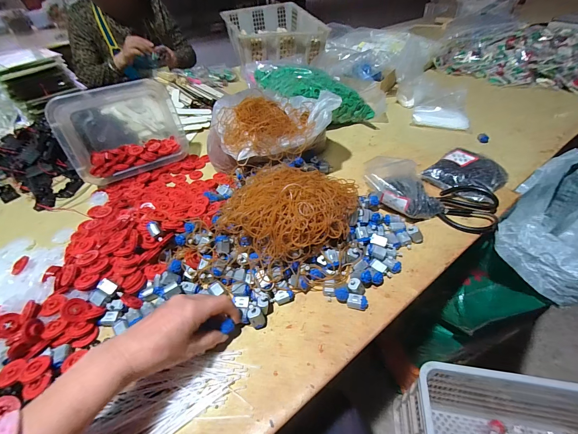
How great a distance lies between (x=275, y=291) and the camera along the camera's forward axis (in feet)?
1.341

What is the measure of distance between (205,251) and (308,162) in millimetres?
308

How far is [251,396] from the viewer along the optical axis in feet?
1.071

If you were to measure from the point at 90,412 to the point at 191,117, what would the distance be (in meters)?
0.748

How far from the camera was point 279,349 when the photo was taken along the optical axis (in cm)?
36.4

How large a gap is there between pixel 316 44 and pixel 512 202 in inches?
34.12

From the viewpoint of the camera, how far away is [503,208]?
0.520m

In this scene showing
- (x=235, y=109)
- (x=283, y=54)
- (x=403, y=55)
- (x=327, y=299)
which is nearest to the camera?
(x=327, y=299)

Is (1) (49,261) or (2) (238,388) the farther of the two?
(1) (49,261)

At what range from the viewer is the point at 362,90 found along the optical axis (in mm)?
867

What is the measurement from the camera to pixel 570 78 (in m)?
0.894

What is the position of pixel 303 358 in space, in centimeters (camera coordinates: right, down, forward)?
(1.9, 18.1, 35.2)

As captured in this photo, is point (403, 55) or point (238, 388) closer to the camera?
point (238, 388)

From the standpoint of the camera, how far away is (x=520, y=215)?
566 mm

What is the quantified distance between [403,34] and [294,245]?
3.486 feet

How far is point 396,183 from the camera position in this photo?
48.9 cm

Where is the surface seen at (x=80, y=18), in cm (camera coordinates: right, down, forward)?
(-78.7, -74.9, 103.9)

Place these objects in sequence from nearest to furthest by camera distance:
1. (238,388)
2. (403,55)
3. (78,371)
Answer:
(78,371), (238,388), (403,55)

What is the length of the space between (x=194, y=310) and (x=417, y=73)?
931mm

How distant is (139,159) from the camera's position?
63.7cm

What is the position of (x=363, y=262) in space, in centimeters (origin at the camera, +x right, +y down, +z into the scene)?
(11.5, 7.1, 42.6)

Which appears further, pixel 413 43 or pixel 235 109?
pixel 413 43

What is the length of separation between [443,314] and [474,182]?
0.306m
